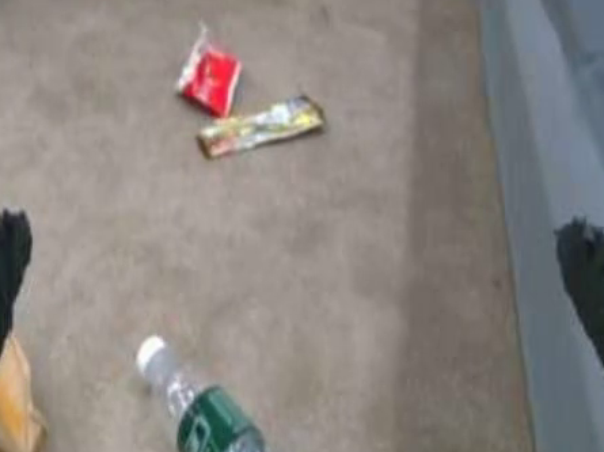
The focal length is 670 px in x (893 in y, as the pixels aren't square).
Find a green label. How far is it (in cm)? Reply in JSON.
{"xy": [215, 422], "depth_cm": 58.6}
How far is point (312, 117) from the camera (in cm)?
107.9
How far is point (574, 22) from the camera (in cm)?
56.7
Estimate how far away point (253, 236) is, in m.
0.880
